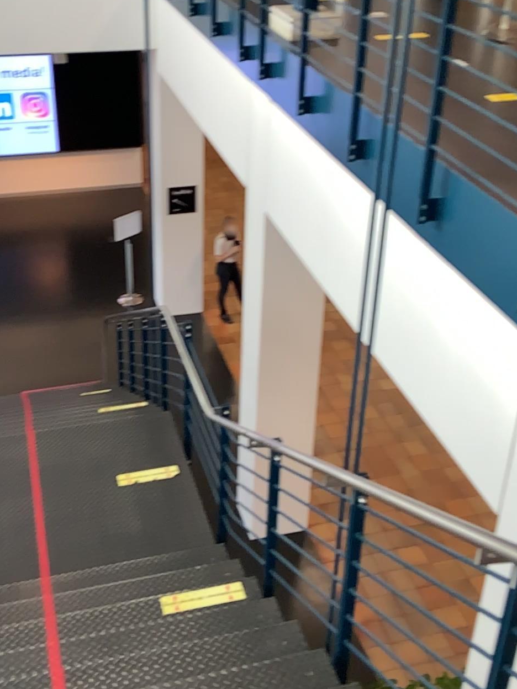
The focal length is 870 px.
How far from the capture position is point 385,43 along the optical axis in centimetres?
423

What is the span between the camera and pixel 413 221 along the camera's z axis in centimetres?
421

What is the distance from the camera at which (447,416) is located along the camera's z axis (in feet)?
14.5

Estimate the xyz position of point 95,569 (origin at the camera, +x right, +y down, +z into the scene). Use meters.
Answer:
(-0.86, 1.18, 4.70)

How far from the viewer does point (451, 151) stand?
3833 mm

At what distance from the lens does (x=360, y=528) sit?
3.10 m

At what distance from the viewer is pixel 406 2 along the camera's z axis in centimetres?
392

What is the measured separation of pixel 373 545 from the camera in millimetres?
3015

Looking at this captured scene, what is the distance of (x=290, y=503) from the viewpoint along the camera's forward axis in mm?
3905

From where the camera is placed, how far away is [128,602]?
4214mm

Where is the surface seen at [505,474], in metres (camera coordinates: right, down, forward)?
(1.05, 0.55, 3.86)

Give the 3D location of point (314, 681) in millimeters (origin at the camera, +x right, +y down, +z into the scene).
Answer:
(199, 1203, 3275)

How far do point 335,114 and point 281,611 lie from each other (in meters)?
2.67
